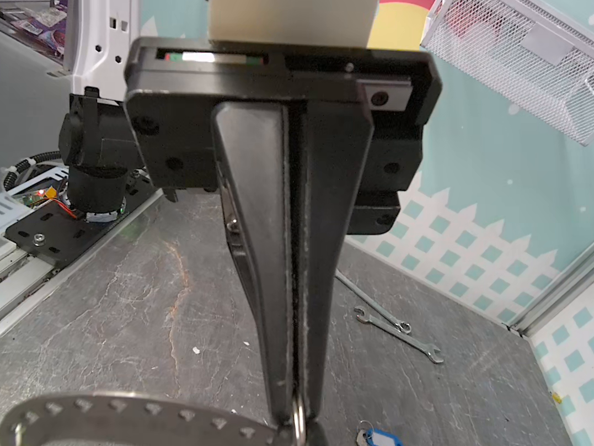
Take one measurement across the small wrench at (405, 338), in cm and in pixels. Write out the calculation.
True size: about 15.6 cm
Endpoints: (353, 309), (443, 359)
Size in the image = sqrt((443 - 353)^2 + (359 - 309)^2) = 103 px
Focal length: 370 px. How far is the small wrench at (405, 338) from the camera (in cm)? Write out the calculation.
Depth = focal length * true size / size in the image = 370 * 15.6 / 103 = 56.0 cm
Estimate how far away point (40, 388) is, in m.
0.306
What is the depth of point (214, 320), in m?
0.434
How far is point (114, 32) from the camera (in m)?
0.357
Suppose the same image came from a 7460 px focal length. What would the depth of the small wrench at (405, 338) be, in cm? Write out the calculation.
Depth = focal length * true size / size in the image = 7460 * 15.6 / 103 = 1129.9 cm
